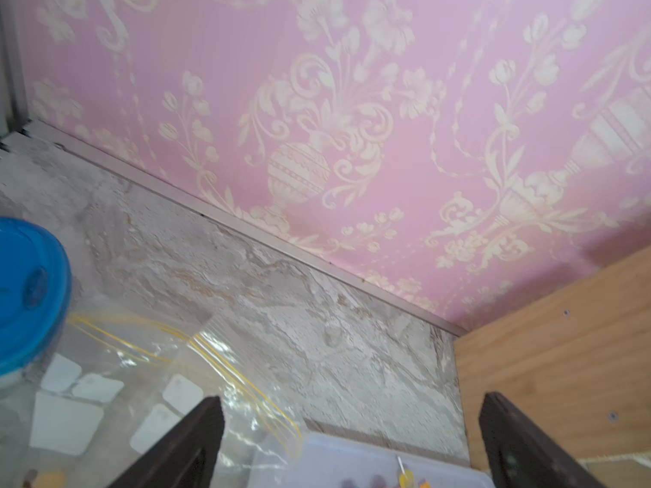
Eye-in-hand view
Looking through the camera, the spot at pixel [458, 414] is about 18.3 inches away.
Looking through the camera, the spot at pixel [348, 292] is about 19.0 inches away.
Looking through the camera, the spot at pixel [433, 253] is about 18.5 inches away.
Looking through the camera, the spot at pixel [572, 341] is about 14.4 inches away.
Looking through the camera, the spot at pixel [337, 247] is about 19.3 inches away.
Looking through the camera, the spot at pixel [575, 211] is about 14.8 inches away.
The distance between the camera and the spot at pixel [637, 311] comes out to 12.5 inches.
Measured in 3D, the distance from the spot at pixel [637, 311] to the spot at pixel [572, 341] is 3.2 inches.
